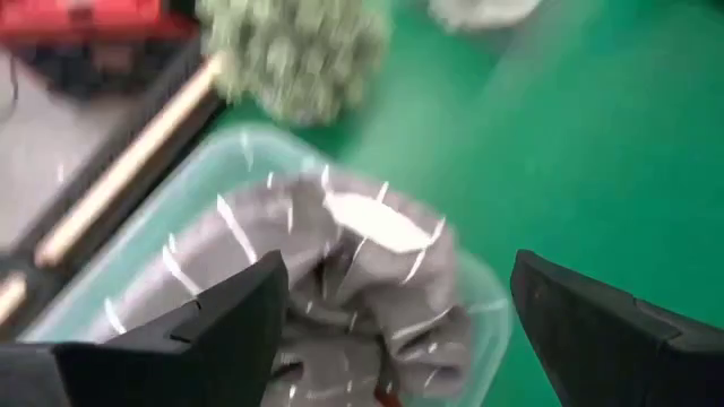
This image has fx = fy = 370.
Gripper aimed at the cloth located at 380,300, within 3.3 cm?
no
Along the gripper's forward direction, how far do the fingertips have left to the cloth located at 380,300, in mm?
56
